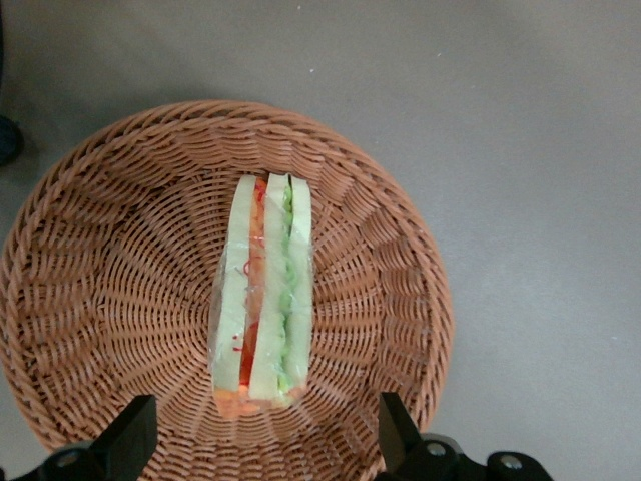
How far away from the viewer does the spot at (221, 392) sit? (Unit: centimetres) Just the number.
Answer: 18.5
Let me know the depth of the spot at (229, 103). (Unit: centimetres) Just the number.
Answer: 23.0
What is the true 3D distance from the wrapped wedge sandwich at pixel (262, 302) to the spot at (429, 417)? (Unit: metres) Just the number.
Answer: 0.145
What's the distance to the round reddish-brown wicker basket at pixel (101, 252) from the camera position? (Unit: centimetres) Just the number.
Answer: 28.0
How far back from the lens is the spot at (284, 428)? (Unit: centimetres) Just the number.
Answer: 30.1
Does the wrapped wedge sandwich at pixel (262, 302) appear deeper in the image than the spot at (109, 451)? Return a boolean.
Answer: True
